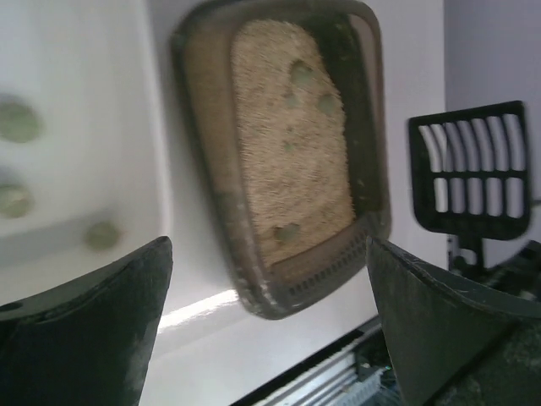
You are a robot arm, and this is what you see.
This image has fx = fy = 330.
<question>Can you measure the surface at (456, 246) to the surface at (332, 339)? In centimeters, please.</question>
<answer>Approximately 30.4 centimeters.</answer>
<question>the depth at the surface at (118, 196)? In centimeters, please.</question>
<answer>Approximately 32.7 centimeters.</answer>
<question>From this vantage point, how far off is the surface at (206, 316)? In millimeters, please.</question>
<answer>Approximately 402 millimeters.</answer>
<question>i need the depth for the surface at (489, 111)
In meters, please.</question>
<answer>Approximately 0.267 meters.</answer>
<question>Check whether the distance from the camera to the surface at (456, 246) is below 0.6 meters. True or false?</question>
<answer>True.</answer>
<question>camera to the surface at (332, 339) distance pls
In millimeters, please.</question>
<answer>Approximately 538 millimeters.</answer>
